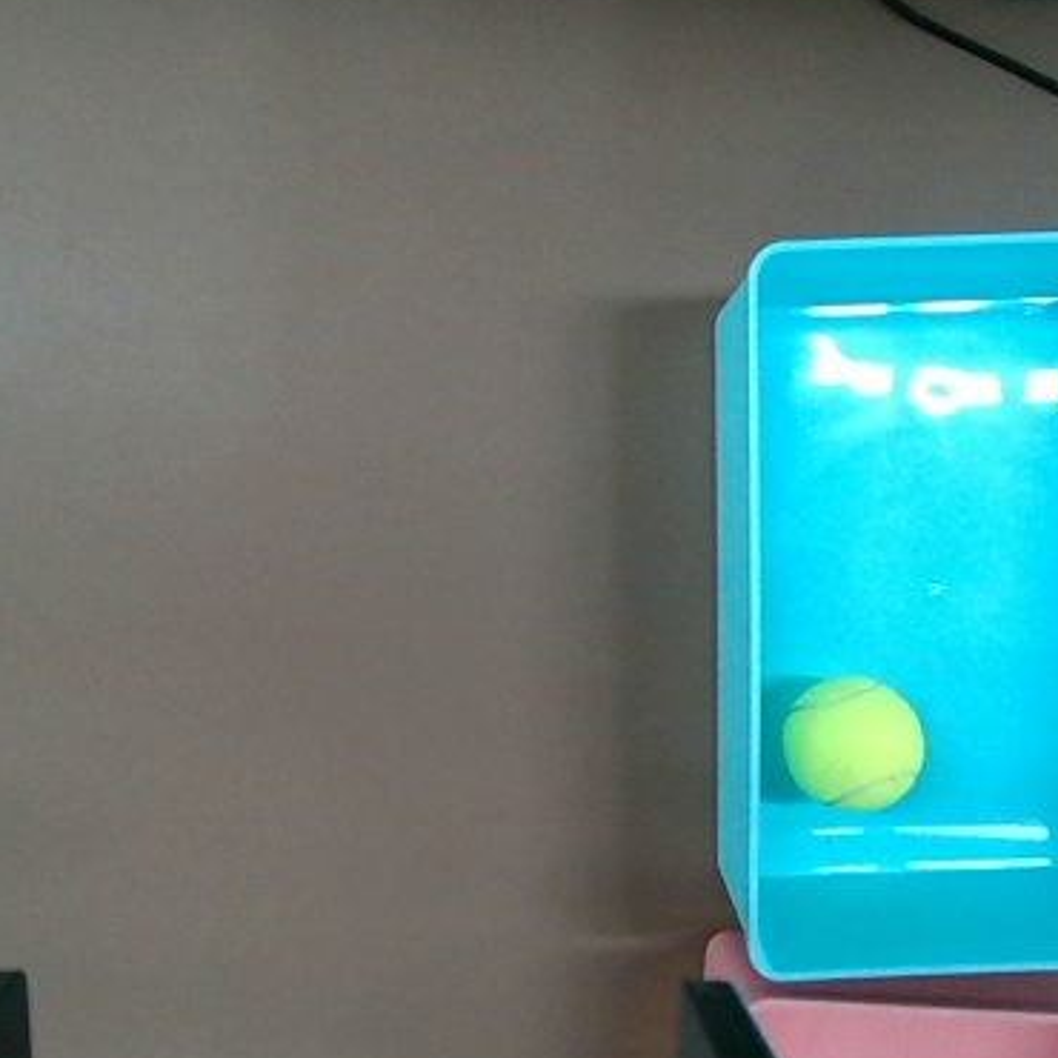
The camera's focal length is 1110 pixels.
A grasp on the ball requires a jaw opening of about 0.066 m.
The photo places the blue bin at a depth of 0.560 m.
